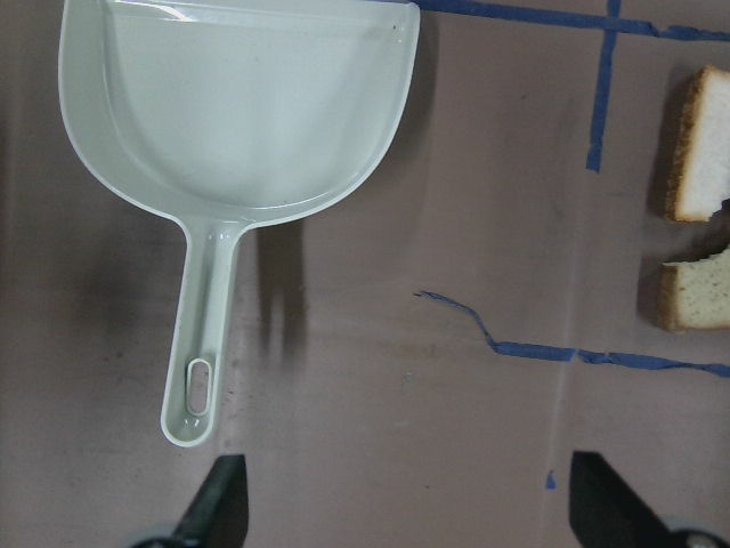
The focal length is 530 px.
Estimate the gripper-frame move that brings the fingertips to the bread at [700, 168]. In mm, please.
Shift 218mm right, 107mm up and 220mm forward.

